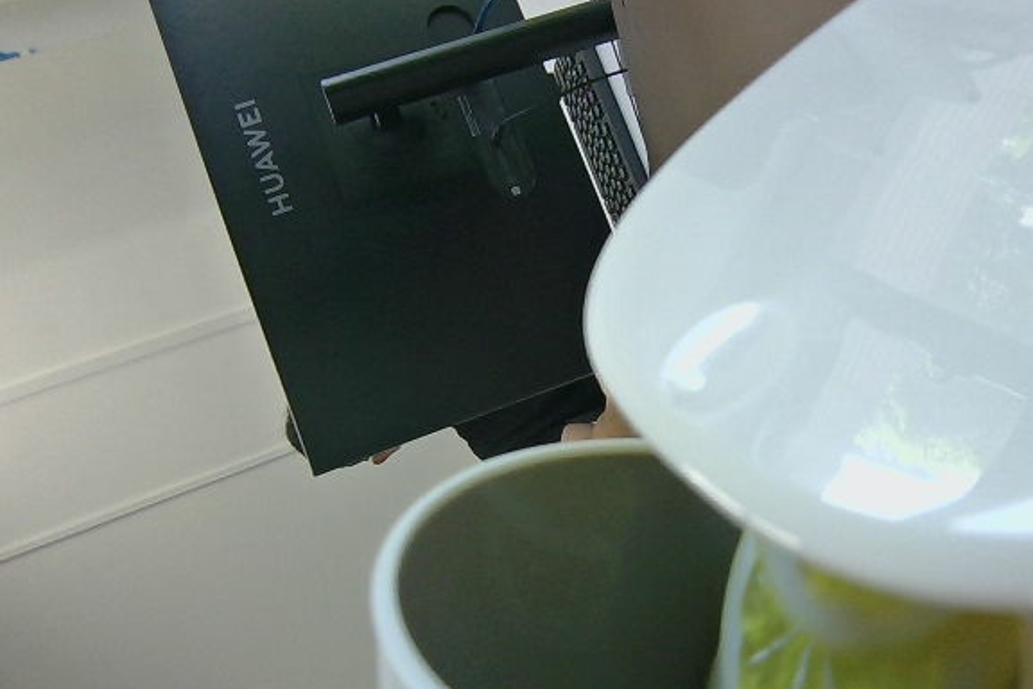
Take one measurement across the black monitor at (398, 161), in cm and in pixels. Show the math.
Actual span ≈ 31.2 cm
Edges: (223, 218), (561, 109)
Apparent span = √((561 − 223)² + (218 − 109)²) = 355 px
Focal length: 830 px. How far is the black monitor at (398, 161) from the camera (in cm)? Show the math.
Distance = focal length × actual span / apparent span = 830 × 31.2 / 355 = 72.9 cm
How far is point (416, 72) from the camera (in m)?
0.666
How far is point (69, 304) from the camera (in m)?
2.288
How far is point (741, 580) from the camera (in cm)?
12.7
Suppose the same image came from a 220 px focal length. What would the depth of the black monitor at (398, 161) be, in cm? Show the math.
Distance = focal length × actual span / apparent span = 220 × 31.2 / 355 = 19.3 cm
